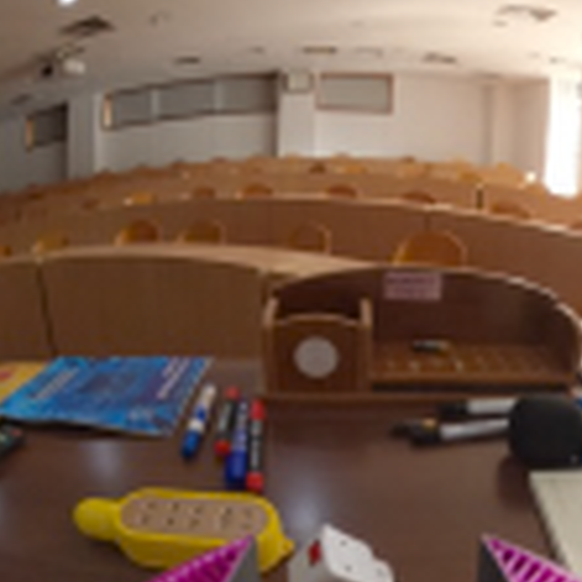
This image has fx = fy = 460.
more distant of the surface at <249, 280> / the surface at <437, 34>: the surface at <437, 34>
depth offset the surface at <521, 348> relative to the surface at <270, 474>: 17.0cm
depth at the surface at <458, 464>: 41.1cm
farther item, the surface at <448, 437> vs the surface at <479, 34>: the surface at <479, 34>
